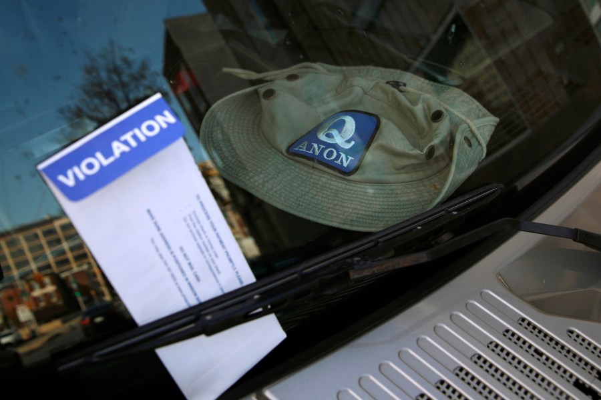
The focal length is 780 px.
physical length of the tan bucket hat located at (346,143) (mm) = 313
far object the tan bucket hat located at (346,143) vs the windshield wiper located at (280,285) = tan bucket hat
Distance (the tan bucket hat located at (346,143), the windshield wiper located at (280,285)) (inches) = 8.1
